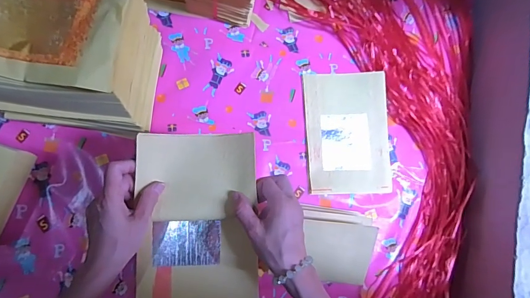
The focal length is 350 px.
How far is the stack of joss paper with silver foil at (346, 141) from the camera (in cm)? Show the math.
Endpoints: (346, 73), (346, 194)
Actual size ~ 23.0 cm
Size in pixels = 194 - 73 = 121 px
Depth = focal length * actual size / size in pixels = 350 * 23.0 / 121 = 66.5 cm
